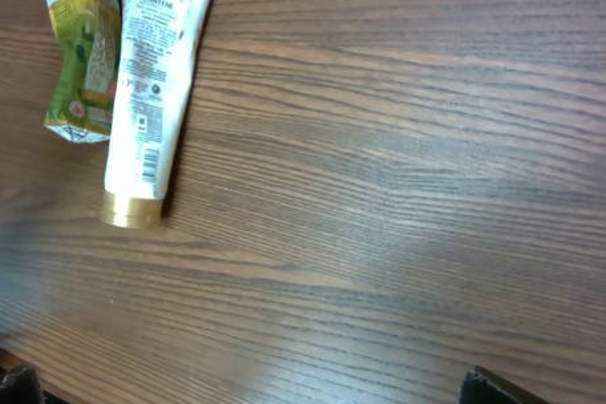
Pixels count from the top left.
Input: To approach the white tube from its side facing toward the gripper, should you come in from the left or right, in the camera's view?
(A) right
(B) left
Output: (A) right
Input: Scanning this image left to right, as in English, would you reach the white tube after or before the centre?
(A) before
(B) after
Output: (A) before
